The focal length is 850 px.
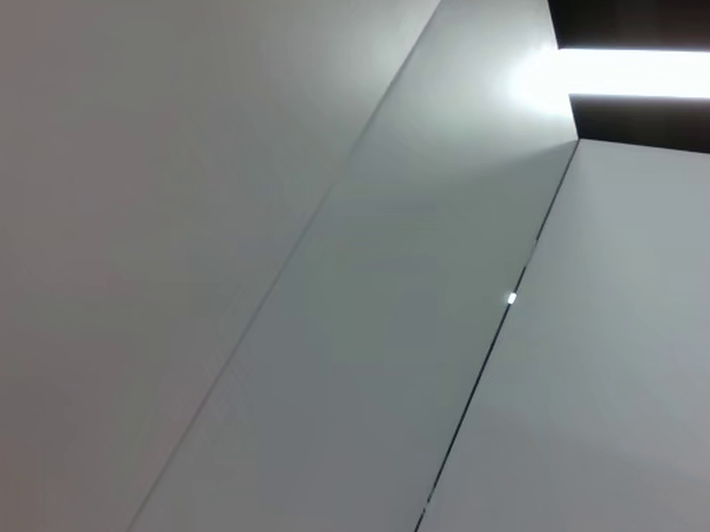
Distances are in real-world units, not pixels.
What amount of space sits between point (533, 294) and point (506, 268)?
0.169 feet

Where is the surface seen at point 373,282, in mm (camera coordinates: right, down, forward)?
(17, 14, 761)

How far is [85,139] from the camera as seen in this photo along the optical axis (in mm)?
473

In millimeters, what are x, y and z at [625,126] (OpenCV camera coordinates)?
(1073, -557, 3401)

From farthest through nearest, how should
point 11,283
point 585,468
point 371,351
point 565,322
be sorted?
point 565,322 > point 585,468 > point 371,351 > point 11,283

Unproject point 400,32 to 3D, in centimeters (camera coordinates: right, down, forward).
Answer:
(3.9, -20.4, 74.1)

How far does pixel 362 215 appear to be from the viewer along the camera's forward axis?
2.392 ft

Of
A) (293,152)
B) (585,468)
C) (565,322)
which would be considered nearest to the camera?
(293,152)

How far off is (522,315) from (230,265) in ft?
1.716

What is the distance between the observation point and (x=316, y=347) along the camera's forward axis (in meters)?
0.696

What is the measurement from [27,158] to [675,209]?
83.1cm

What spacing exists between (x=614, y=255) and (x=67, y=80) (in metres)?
0.752

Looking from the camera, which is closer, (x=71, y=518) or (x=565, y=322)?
(x=71, y=518)

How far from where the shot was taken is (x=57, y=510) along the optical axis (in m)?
0.492

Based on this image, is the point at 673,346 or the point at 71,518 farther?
the point at 673,346

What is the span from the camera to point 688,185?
107.1 centimetres

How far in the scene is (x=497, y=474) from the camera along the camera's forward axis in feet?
2.987

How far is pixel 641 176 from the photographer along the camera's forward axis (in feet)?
3.611

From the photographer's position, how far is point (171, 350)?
55.3 centimetres

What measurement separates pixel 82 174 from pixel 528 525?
0.600 meters

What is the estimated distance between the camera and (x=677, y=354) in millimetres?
937

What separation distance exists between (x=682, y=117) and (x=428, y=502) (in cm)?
279.0

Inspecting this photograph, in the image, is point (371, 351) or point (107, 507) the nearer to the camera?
point (107, 507)
